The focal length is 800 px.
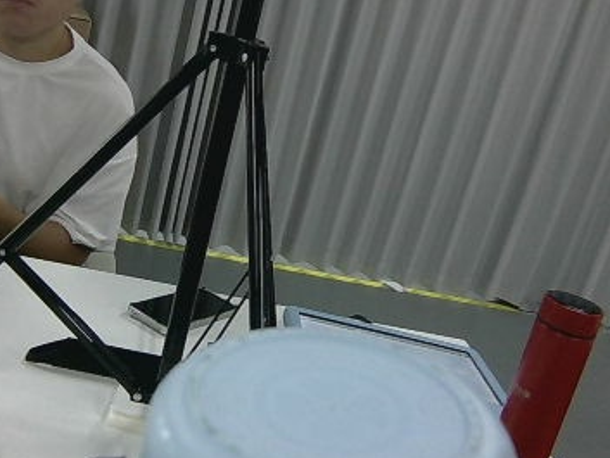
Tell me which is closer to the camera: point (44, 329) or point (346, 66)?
point (44, 329)

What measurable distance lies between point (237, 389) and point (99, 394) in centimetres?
80.3

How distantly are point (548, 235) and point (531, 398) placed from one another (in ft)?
10.157

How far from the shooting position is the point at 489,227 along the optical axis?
3.810 meters

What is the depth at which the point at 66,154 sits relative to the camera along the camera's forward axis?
1378 mm

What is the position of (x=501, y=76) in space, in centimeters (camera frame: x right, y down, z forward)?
(86.4, -67.1, 360.2)

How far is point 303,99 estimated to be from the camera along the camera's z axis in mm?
3493

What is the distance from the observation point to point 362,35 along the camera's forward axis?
3435mm

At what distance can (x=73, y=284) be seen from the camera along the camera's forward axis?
113.3 centimetres

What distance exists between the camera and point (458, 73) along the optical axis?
355.9 centimetres

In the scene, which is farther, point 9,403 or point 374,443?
point 9,403

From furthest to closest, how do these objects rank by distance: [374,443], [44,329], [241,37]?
1. [44,329]
2. [241,37]
3. [374,443]

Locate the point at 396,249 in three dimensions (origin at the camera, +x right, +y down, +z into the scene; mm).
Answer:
(421, 95, 3777)

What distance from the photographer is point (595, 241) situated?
392.1 cm

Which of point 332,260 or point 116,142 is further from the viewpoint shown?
point 332,260

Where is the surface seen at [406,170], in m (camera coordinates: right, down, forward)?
(0.456, -0.266, 3.660)

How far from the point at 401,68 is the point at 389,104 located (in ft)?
0.540

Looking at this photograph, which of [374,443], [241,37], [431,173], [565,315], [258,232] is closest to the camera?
[374,443]

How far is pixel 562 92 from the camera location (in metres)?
3.670

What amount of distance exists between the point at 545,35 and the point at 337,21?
92.0 cm

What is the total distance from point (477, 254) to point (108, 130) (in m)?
2.733

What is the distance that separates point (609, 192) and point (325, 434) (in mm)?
3995

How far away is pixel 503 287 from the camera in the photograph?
154.40 inches
